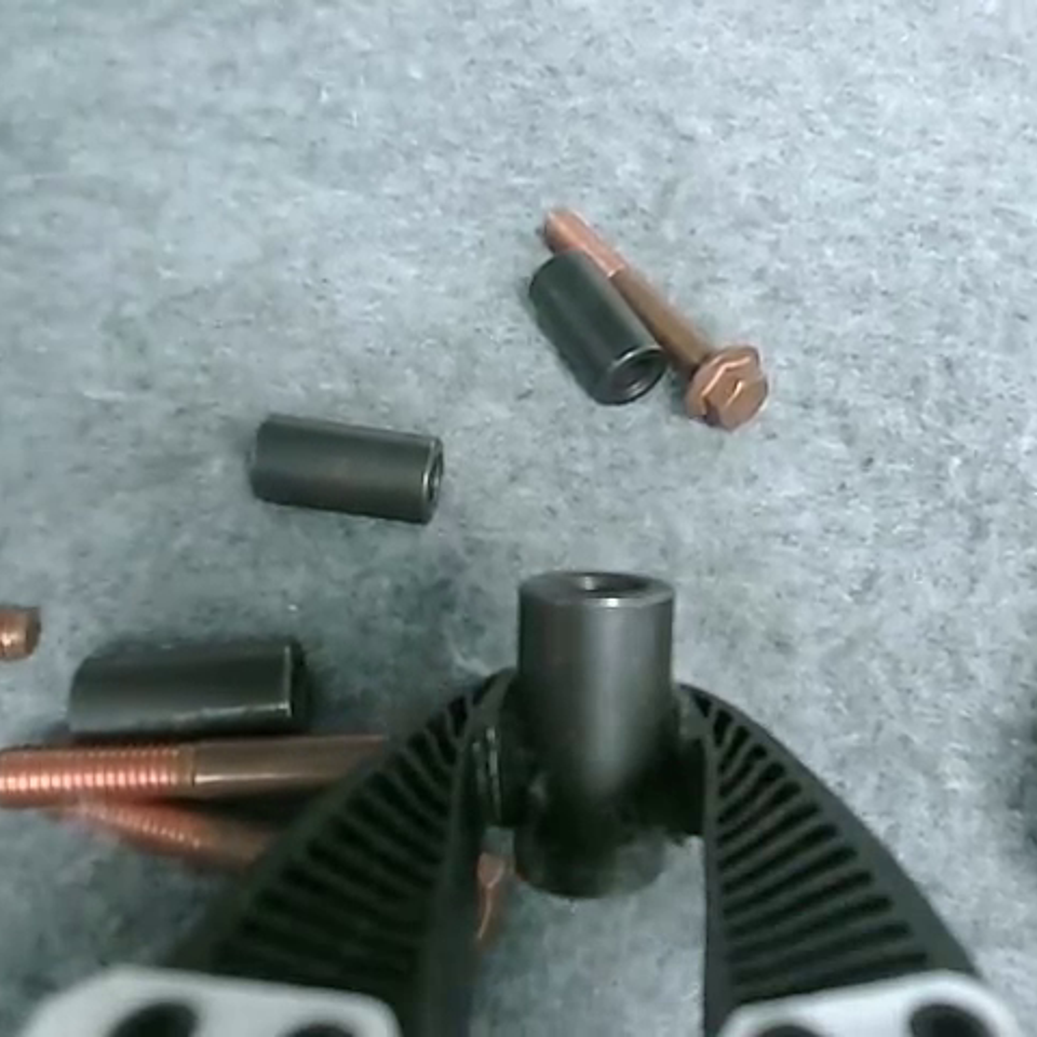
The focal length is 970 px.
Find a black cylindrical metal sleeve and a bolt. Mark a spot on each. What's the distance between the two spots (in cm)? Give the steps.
Black cylindrical metal sleeve: at (329, 465), depth ≈ 18.2 cm
Bolt: at (729, 387), depth ≈ 20.8 cm
Gap in the image plane ≈ 7.9 cm
Depth gap = 20.8 − 18.2 = 2.6 cm
Total distance = √(gap in the image plane² + depth gap²) = √(7.9² + 2.6²) = 8.3 cm
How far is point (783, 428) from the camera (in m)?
0.219
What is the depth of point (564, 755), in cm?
11.6
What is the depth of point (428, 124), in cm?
26.1
